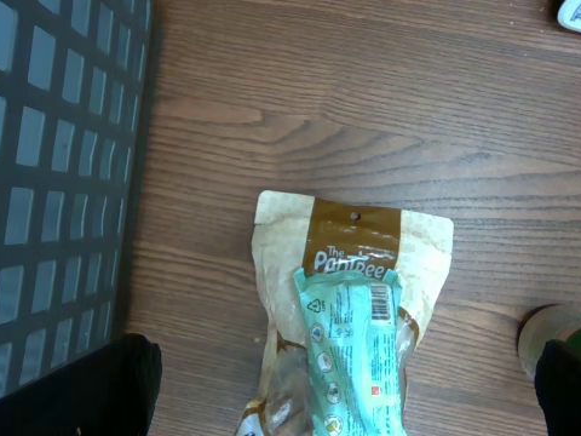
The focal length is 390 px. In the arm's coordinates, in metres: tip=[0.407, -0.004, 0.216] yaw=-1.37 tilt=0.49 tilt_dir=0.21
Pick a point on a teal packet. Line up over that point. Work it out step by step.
Teal packet: pixel (349, 302)
Spot straight below the gripper: (343, 276)
Offset right in the image: about 0.004 m
Offset up in the image: about -0.016 m
Image right, in the arm's axes = (cos(yaw), sin(yaw)) = (cos(-1.37), sin(-1.37)) = (0.199, -0.980)
Image up, in the arm's axes = (-sin(yaw), cos(yaw)) = (0.980, 0.199)
Move = offset right * image right + offset up * image up = 0.004 * (0.199, -0.980) + (-0.016) * (0.980, 0.199) = (-0.015, -0.007) m
New position = tip + move = (0.407, -0.004) + (-0.015, -0.007) = (0.392, -0.011) m
Length of the move = sqrt((-0.015)^2 + (-0.007)^2) = 0.017 m
Lined up before the move (within 0.02 m)? 0.017 < 0.02, so yes
